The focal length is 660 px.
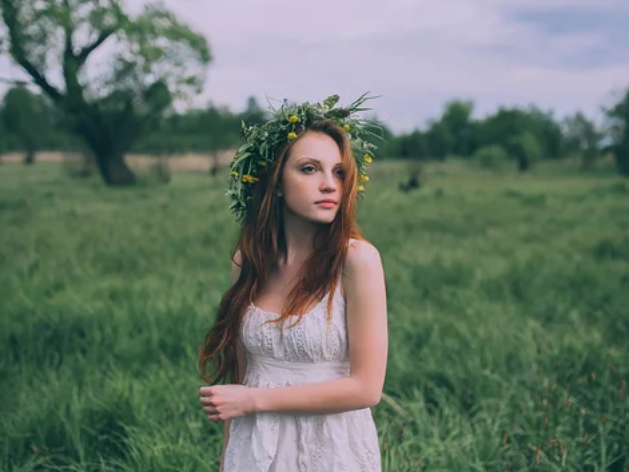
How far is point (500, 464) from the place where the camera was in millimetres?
3146

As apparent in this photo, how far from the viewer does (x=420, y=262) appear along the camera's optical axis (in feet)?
25.3

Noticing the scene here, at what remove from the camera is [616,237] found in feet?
31.8

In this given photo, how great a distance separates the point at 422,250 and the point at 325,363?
702 cm

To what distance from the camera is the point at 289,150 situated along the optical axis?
1769 millimetres

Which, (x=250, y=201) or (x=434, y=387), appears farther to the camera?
(x=434, y=387)

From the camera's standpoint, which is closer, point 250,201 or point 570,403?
point 250,201

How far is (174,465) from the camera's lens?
3005mm

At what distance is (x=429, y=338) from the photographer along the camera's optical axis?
5006 millimetres

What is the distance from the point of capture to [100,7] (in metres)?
19.6

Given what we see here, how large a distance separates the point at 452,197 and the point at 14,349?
13340 millimetres

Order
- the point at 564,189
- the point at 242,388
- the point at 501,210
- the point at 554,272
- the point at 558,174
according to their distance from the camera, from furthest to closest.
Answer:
the point at 558,174, the point at 564,189, the point at 501,210, the point at 554,272, the point at 242,388

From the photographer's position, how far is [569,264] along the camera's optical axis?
307 inches

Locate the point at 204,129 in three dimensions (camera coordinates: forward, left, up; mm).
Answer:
(25846, 4311, 4203)

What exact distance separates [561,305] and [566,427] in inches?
107

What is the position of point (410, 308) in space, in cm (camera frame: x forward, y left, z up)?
(600, -88, -66)

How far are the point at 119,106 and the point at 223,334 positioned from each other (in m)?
21.3

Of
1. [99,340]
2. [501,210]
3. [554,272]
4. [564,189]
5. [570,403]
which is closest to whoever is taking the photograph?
[570,403]

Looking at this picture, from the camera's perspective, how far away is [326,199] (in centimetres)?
172

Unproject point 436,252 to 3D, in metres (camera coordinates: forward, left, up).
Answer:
(8.36, -1.54, -0.20)

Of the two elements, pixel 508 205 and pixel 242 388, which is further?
pixel 508 205

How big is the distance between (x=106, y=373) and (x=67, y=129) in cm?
1903

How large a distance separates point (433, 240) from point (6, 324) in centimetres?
640
